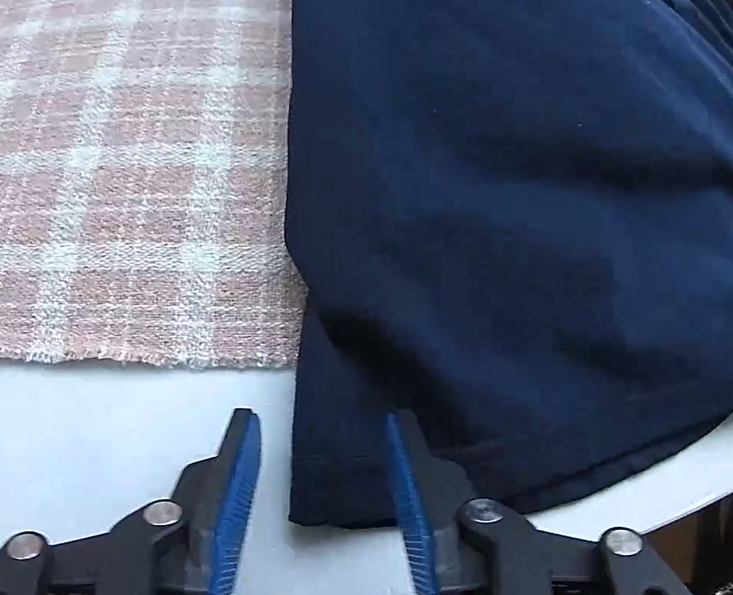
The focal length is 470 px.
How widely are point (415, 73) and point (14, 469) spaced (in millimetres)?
200

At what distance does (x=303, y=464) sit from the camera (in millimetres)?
128

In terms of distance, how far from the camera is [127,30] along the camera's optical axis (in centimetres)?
15.7

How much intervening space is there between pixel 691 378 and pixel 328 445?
15.5 centimetres

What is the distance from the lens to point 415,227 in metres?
0.149

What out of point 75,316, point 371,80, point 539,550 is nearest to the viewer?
point 539,550

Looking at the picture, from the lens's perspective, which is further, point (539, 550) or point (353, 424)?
point (353, 424)

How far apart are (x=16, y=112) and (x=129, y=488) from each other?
14.7 cm

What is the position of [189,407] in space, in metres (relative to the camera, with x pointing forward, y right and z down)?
(0.129, -0.052, 0.033)

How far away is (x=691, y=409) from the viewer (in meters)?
0.163

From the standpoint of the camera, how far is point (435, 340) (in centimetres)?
14.1

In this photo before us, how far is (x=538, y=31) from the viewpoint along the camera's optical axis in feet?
0.631

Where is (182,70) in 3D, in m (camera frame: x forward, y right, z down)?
(0.158, -0.070, -0.089)

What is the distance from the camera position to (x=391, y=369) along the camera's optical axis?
0.137 metres

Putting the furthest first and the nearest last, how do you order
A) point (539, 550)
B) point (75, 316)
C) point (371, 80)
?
point (371, 80), point (75, 316), point (539, 550)

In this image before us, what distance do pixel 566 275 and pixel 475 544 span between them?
11.2 centimetres

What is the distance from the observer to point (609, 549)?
6.6 centimetres

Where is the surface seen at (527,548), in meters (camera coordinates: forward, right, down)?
(0.068, 0.028, 0.042)

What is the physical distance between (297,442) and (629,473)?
0.425 feet

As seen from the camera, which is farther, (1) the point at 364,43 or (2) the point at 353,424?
(1) the point at 364,43

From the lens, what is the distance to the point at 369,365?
13.8 cm

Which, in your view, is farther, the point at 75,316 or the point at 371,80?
the point at 371,80

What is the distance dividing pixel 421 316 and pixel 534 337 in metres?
0.042
